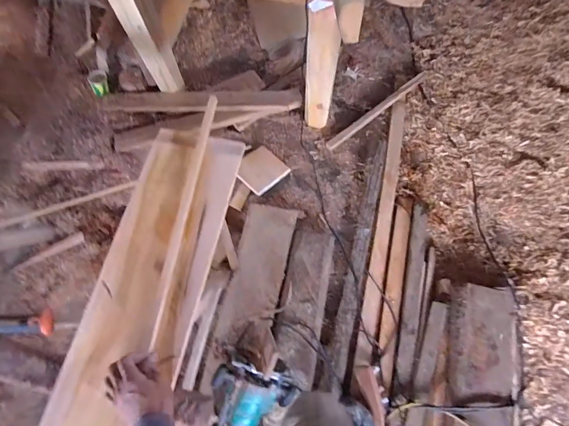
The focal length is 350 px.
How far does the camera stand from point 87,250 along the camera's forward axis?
4.890 ft

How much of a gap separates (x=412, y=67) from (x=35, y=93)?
191.5 centimetres

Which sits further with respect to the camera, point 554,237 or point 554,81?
point 554,81

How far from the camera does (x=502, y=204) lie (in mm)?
1545

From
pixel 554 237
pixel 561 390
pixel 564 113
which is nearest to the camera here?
pixel 561 390

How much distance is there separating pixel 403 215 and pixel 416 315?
0.420 meters

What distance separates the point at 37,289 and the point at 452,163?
1860mm

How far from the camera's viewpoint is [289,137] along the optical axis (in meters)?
1.687

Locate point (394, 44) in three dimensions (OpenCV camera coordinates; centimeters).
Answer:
(59.1, -91.0, 189.7)

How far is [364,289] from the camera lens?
140.0 centimetres

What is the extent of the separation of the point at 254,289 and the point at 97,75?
1253mm

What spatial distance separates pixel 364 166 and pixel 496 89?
819mm

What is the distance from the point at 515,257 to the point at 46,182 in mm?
2024

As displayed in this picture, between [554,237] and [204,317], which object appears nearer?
[204,317]

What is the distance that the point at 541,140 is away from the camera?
63.98 inches

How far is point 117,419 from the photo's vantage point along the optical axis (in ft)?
1.909

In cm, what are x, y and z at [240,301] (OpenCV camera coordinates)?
(-16.9, 34.4, 136.1)

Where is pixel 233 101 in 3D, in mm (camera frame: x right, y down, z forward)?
(-245, -537, 1694)

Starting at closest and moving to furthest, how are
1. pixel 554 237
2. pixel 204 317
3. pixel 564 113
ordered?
1. pixel 204 317
2. pixel 554 237
3. pixel 564 113

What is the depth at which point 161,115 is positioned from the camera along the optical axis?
1700mm

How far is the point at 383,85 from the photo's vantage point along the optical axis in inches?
69.47

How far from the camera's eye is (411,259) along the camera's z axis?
4.795 ft

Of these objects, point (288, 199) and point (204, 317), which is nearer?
point (204, 317)
